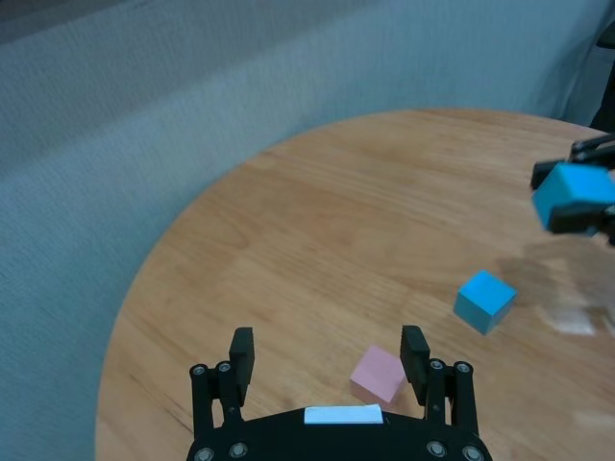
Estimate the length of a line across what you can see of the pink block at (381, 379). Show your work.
Actual size ≈ 3.0 cm
Edges: (357, 366), (398, 389)
Apparent size = √((398 - 357)² + (389 - 366)²) = 47 px
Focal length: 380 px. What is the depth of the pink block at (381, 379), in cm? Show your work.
Distance from the camera = focal length × actual size / apparent size = 380 × 3.0 / 47 = 24.3 cm
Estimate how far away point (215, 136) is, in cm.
45.6
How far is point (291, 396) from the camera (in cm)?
28.2
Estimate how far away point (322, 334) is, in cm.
31.2
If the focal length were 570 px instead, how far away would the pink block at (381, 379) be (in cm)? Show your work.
Distance from the camera = focal length × actual size / apparent size = 570 × 3.0 / 47 = 36.4 cm
